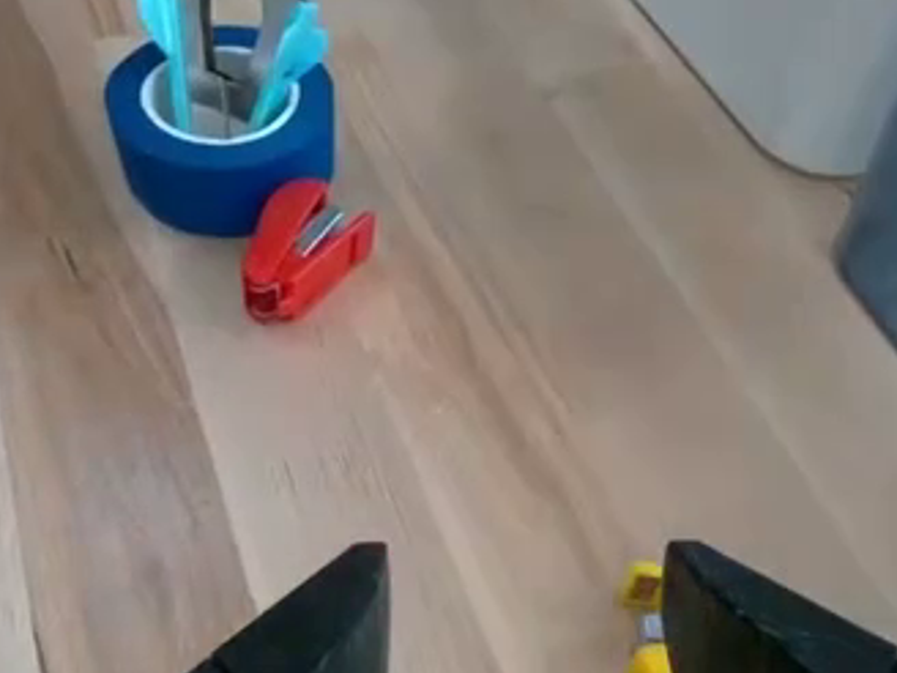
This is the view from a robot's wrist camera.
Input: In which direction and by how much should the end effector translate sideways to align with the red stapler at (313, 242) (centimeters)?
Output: 4.8 centimeters to the left, roughly.
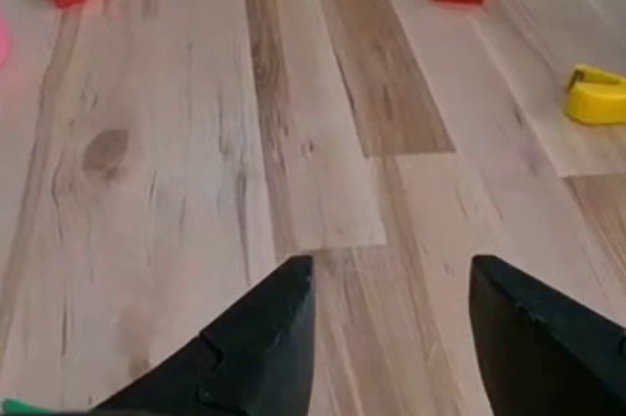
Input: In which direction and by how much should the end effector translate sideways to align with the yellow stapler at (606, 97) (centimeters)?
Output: 11.7 centimeters to the right, roughly.
